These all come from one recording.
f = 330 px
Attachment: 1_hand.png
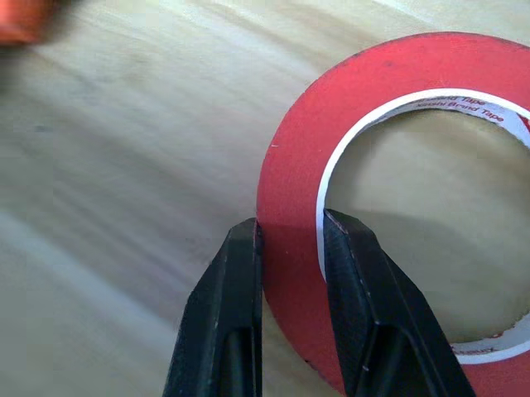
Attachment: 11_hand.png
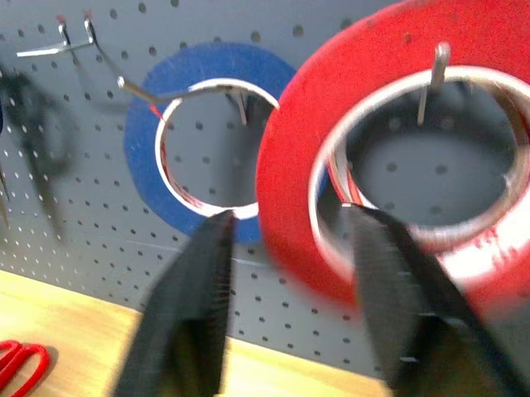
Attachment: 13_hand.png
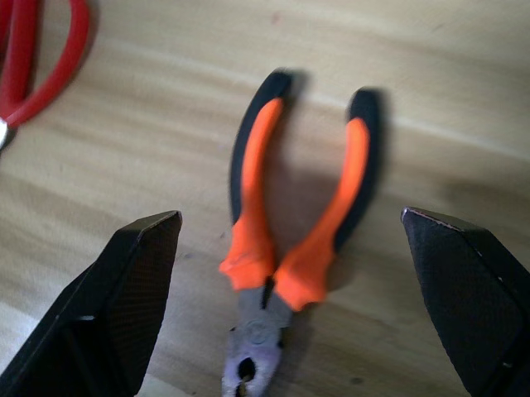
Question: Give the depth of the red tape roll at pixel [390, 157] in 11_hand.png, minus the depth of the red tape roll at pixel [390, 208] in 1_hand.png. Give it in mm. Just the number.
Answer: 68

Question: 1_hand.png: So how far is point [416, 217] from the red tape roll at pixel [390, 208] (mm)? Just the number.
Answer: 9

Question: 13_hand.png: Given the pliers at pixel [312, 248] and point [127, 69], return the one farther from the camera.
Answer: point [127, 69]

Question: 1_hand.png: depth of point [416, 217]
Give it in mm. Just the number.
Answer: 104

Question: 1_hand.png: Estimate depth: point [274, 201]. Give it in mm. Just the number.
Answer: 95

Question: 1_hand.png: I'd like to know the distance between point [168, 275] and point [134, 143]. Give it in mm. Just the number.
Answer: 48

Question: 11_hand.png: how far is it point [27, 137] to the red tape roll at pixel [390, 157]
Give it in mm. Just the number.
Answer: 307

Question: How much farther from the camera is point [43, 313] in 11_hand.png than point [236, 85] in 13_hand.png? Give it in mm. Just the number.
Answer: 233

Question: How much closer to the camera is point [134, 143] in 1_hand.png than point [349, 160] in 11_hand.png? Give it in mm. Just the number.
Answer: 64

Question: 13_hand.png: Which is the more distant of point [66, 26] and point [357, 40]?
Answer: point [66, 26]

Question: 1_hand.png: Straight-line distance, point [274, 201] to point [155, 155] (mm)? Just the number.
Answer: 49

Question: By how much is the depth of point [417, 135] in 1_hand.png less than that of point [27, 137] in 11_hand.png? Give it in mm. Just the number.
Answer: 185

